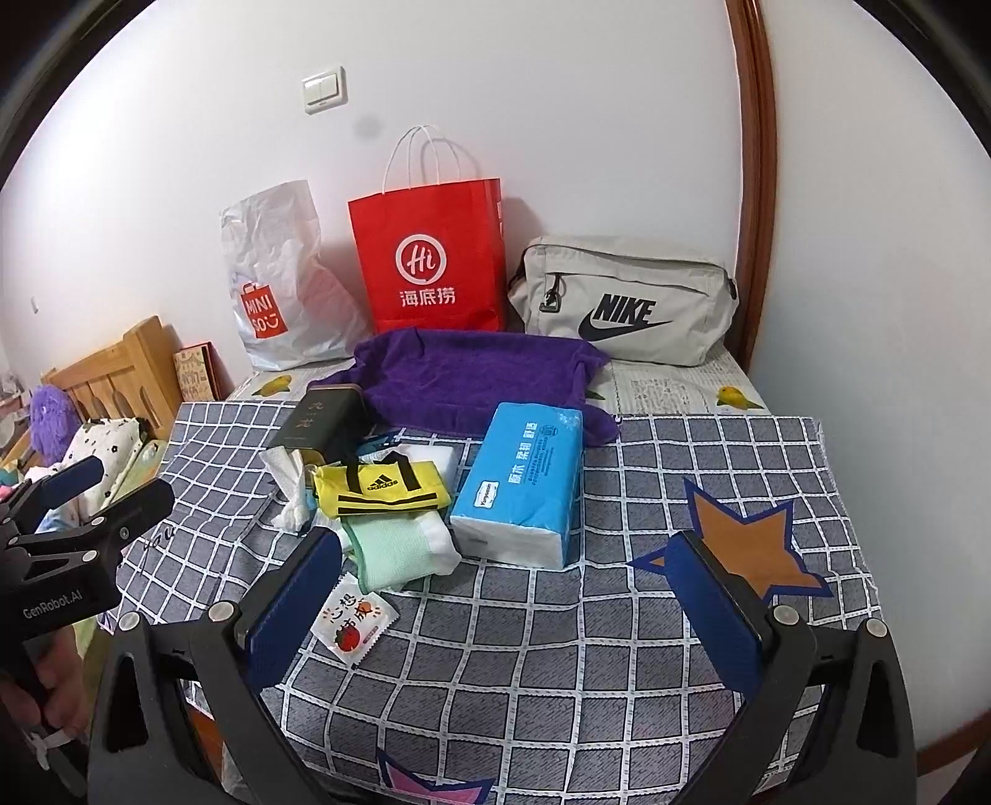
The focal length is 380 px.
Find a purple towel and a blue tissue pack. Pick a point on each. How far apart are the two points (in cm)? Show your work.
Purple towel: at (477, 374), depth ≈ 54.9 cm
Blue tissue pack: at (528, 478), depth ≈ 30.6 cm
Gap across the image ≈ 12.7 cm
Depth gap = 54.9 - 30.6 = 24.3 cm
Distance = √(gap across the image² + depth gap²) = √(12.7² + 24.3²) = 27.4 cm
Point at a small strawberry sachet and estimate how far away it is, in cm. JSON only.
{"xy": [352, 618], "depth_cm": 26.1}
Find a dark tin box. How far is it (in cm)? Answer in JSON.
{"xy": [321, 418], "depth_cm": 38.8}
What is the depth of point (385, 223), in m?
0.52
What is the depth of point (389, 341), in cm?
60.9
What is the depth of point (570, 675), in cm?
20.7
